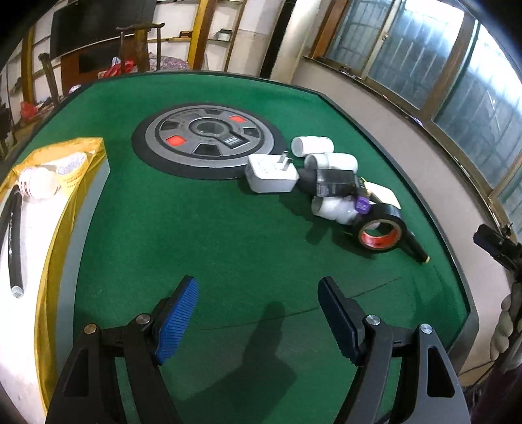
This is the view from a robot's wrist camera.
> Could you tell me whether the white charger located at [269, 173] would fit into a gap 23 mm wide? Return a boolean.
False
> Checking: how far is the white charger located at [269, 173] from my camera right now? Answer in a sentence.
The distance between the lens and the white charger located at [269, 173] is 194 mm.
